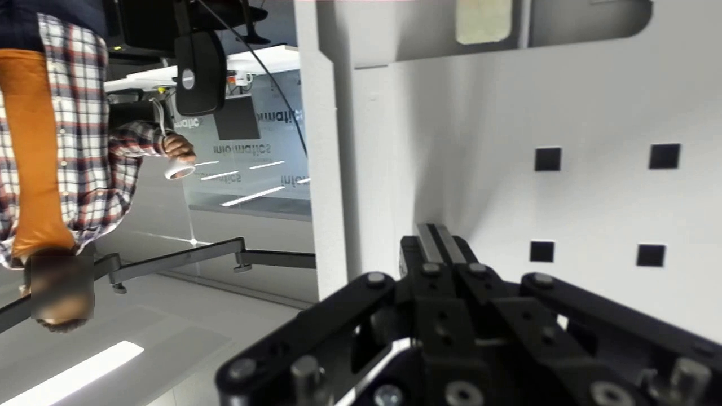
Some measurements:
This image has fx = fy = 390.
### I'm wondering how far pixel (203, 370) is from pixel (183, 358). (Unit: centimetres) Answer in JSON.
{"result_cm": 18}

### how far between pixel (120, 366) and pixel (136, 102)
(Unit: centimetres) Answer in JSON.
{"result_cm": 288}

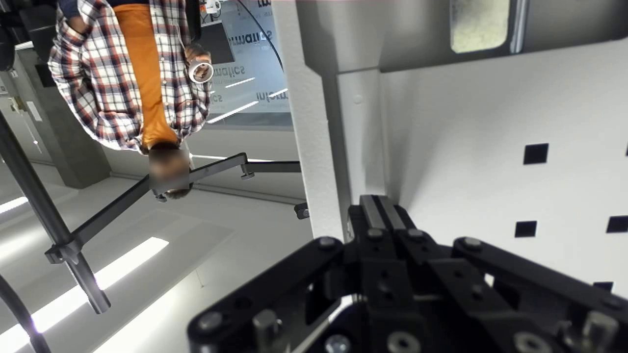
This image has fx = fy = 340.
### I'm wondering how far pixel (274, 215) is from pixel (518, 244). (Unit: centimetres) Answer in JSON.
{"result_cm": 353}

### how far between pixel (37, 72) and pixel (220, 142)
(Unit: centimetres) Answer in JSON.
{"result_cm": 285}

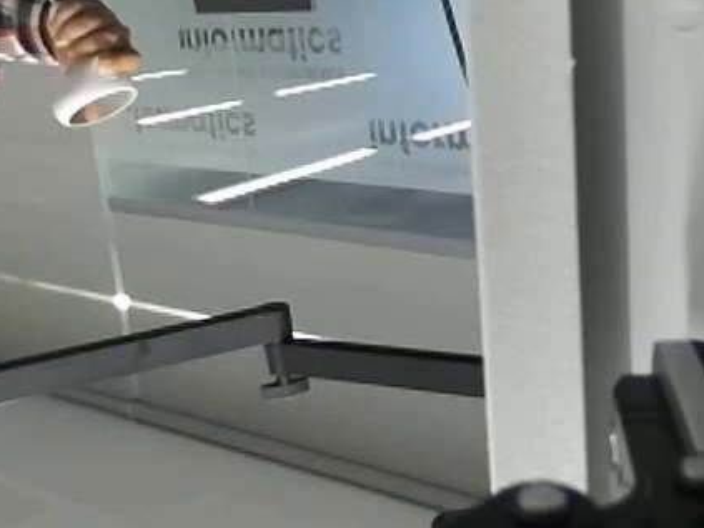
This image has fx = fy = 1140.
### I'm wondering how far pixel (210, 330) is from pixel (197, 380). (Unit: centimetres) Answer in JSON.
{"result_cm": 391}

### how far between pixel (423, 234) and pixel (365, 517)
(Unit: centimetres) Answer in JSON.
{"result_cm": 97}

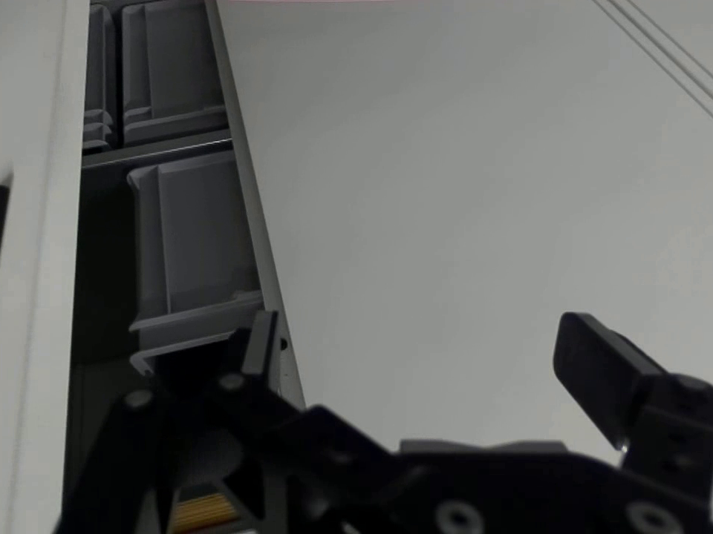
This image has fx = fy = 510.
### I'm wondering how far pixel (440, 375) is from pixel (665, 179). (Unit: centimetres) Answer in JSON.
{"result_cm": 39}

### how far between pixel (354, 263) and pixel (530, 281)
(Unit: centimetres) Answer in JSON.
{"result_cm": 19}

